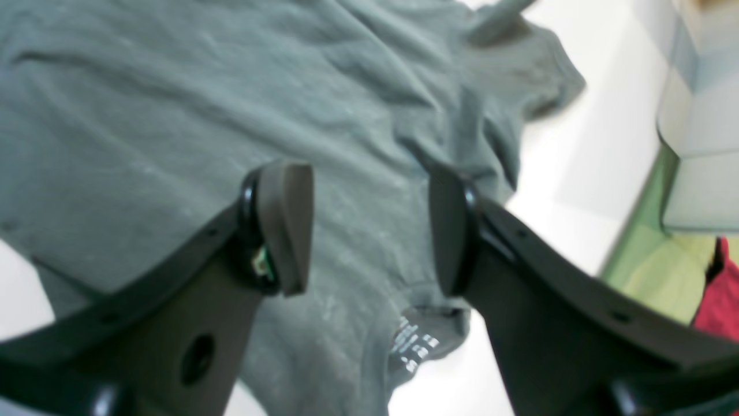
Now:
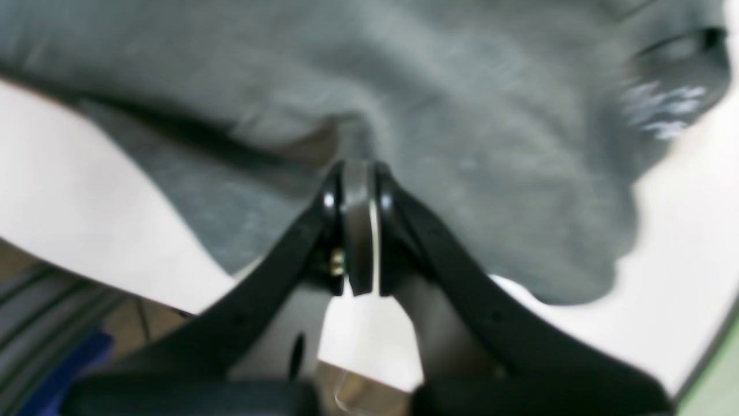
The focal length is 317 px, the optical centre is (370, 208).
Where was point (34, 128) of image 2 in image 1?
[14, 304]
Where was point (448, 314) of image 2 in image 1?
on the gripper
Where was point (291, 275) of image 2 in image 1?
on the gripper
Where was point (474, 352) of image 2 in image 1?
on the gripper
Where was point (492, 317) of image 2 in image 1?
on the gripper
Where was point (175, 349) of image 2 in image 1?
on the gripper
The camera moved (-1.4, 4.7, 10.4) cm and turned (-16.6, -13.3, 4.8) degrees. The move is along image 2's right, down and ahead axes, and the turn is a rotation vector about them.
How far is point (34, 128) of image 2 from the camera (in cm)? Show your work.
Same point in image 1: (14, 304)
Lens distortion: too large to triangulate
Depth by eye ~ 13.7 cm
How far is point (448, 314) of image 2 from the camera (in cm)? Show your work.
Same point in image 1: it moves with the camera, so can't triangulate
Depth by eye ~ 6.3 cm
